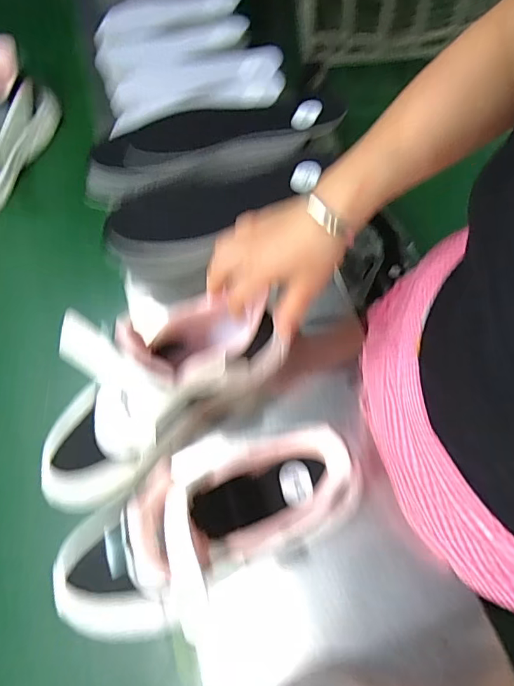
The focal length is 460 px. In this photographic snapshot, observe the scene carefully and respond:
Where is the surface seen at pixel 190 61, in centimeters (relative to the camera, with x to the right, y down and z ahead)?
(-9.4, -39.8, 60.9)

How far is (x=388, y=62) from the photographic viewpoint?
4.859ft

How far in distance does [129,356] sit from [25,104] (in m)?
0.48

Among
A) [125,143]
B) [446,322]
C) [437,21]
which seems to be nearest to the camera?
[446,322]

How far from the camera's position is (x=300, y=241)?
1.125 feet

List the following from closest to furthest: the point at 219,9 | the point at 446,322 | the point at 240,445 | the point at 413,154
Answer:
the point at 446,322 → the point at 413,154 → the point at 240,445 → the point at 219,9

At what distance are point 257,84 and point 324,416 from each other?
1.445 feet

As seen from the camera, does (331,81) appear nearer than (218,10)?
No

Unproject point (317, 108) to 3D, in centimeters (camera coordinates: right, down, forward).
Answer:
(6.7, -25.9, 47.9)

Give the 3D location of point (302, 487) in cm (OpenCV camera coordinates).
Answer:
(4.0, 12.2, 41.7)

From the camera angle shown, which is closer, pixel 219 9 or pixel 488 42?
pixel 488 42

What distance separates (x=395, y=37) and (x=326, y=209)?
141.6 centimetres

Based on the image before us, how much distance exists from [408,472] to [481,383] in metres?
0.14

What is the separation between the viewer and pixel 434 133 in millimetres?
328

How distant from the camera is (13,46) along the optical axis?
0.58m

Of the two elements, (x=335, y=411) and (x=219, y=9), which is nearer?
(x=335, y=411)

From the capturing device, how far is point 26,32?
37.25 inches

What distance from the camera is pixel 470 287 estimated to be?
25.9 centimetres

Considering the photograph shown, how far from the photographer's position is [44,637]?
53.7cm

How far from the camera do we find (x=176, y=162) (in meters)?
0.48

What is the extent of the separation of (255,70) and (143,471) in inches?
20.39

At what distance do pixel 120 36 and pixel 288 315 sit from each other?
57.0 cm

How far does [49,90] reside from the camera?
0.66 meters
